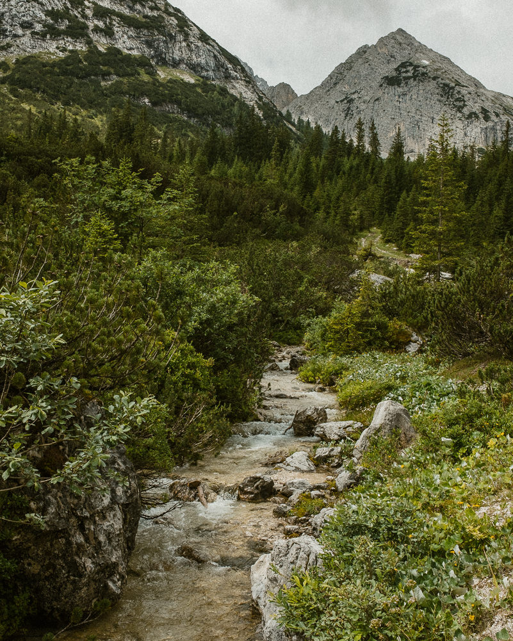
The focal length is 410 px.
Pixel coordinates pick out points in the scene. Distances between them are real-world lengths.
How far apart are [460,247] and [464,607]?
3669 cm

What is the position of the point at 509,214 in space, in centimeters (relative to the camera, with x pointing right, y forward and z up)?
(3003, 4891, 1254)

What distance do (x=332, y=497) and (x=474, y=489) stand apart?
2792 mm

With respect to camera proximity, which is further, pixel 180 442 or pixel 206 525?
pixel 180 442

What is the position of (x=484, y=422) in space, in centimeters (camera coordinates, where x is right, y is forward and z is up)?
(343, 620, -153)

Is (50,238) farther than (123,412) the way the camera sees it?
Yes

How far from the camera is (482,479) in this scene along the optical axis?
14.5 ft

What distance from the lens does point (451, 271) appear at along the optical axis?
32.0m

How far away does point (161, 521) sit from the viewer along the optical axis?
244 inches

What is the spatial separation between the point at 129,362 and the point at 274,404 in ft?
28.8

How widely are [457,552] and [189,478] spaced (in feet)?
17.5

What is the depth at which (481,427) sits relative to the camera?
618 centimetres

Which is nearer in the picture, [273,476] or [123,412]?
[123,412]

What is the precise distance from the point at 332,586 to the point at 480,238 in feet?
163

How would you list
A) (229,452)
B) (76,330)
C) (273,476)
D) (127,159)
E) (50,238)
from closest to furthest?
1. (76,330)
2. (50,238)
3. (273,476)
4. (229,452)
5. (127,159)

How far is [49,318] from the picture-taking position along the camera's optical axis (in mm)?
4266

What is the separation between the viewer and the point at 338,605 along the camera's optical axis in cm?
332

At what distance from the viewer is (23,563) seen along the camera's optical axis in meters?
3.81

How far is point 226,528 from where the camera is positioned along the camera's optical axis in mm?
6215

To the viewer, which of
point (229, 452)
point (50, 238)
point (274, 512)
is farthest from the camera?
point (229, 452)

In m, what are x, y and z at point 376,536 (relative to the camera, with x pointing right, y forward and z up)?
(1.17, 4.02, -2.11)

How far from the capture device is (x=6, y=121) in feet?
235

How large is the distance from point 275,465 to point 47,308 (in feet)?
19.7
